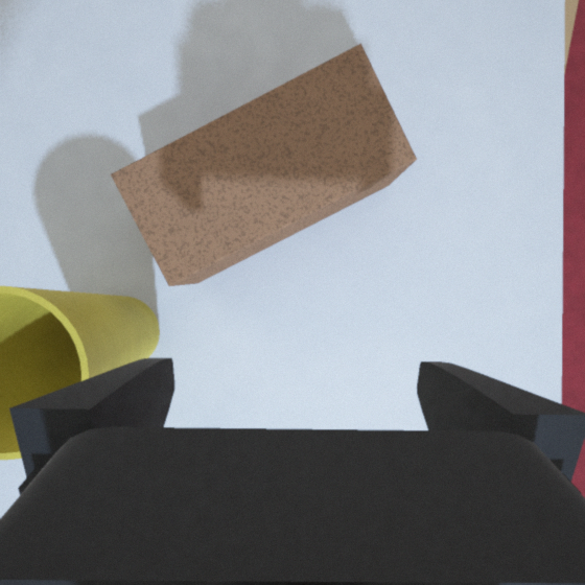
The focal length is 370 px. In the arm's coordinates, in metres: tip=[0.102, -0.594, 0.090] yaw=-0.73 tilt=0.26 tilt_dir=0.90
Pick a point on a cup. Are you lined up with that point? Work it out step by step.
Cup: at (51, 349)
Going straight down, the gripper lands at: (295, 320)
Gap right in the image ≈ -0.150 m
Gap up in the image ≈ -0.015 m
Image right, in the arm's axes = (cos(yaw), sin(yaw)) = (cos(-0.73), sin(-0.73)) = (0.745, -0.667)
Image up, in the arm's axes = (-sin(yaw), cos(yaw)) = (0.667, 0.745)
Move = gap right * image right + gap up * image up = -0.150 * (0.745, -0.667) + (-0.015) * (0.667, 0.745) = (-0.122, 0.089) m
New position = tip + move = (0.102, -0.594) + (-0.122, 0.089) = (-0.020, -0.505) m
Length of the move = sqrt((-0.122)^2 + 0.089^2) = 0.151 m
Lined up (within 0.02 m)? 0.151 >= 0.02, so no
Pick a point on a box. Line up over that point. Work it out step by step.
Box: at (266, 169)
Going straight down, the gripper lands at: (295, 320)
Gap right in the image ≈ -0.017 m
Gap up in the image ≈ 0.089 m
Image right, in the arm's axes = (cos(yaw), sin(yaw)) = (cos(-0.73), sin(-0.73)) = (0.745, -0.667)
Image up, in the arm's axes = (-sin(yaw), cos(yaw)) = (0.667, 0.745)
Move = gap right * image right + gap up * image up = -0.017 * (0.745, -0.667) + 0.089 * (0.667, 0.745) = (0.047, 0.078) m
New position = tip + move = (0.102, -0.594) + (0.047, 0.078) = (0.149, -0.516) m
Length of the move = sqrt(0.047^2 + 0.078^2) = 0.091 m
Lined up before moving (within 0.02 m)? 0.091 >= 0.02, so no
